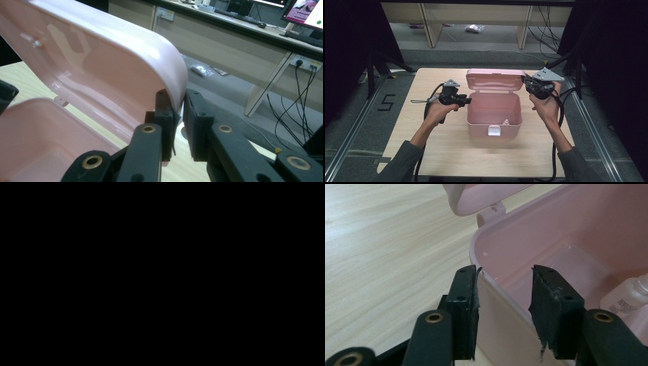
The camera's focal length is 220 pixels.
<question>Range to the small bottle at <636, 293>?</question>
<answer>roughly 21.5 cm</answer>
<question>Can you tell how far pixel <474, 258> is from the camera?</question>
<answer>roughly 11.8 cm</answer>
<question>From where this photo was taken, how far away is pixel <532, 216>?</question>
<answer>roughly 18.2 cm</answer>
<question>Depth reading at pixel <373, 251>?</question>
<answer>roughly 26.4 cm</answer>
<question>the depth at pixel <488, 243>?</question>
<answer>roughly 15.7 cm</answer>
<question>What distance separates pixel <345, 313> from the camera?</question>
<answer>roughly 22.0 cm</answer>
<question>How far from the camera would you say pixel <501, 340> is?</question>
<answer>roughly 16.0 cm</answer>
